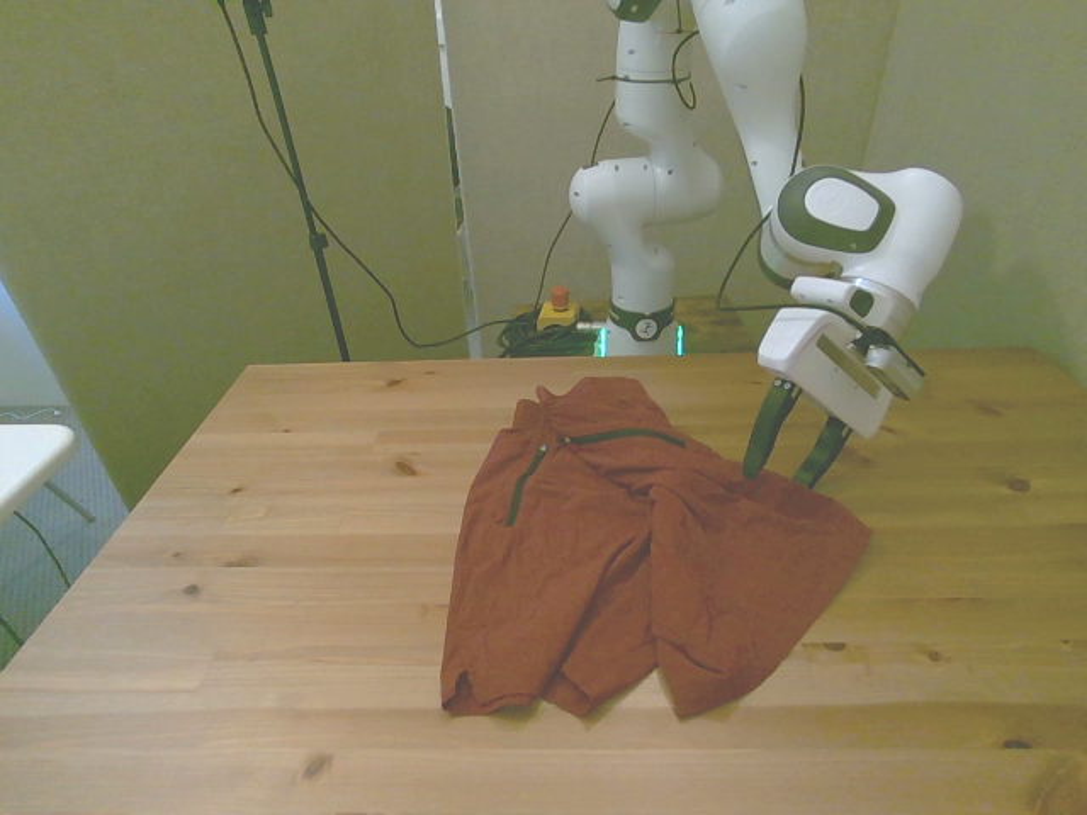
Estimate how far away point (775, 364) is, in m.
0.62
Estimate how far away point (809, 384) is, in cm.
64.1
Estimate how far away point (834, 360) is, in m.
0.65
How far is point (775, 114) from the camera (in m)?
0.76
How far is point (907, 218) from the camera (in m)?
0.64
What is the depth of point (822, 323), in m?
0.62
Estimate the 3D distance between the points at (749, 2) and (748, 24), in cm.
2.0
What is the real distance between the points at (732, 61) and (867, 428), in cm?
42.0
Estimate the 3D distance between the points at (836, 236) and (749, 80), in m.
0.22
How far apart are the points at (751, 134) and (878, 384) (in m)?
0.33
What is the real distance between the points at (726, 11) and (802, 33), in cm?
8.5
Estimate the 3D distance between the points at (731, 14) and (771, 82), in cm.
8.5
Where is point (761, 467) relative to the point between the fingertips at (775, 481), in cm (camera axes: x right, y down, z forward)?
-2.5, -1.7, -3.5
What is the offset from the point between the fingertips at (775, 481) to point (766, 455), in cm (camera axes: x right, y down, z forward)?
-2.1, -2.9, -3.6
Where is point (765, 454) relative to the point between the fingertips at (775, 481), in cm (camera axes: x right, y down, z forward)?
-2.3, -3.1, -3.8
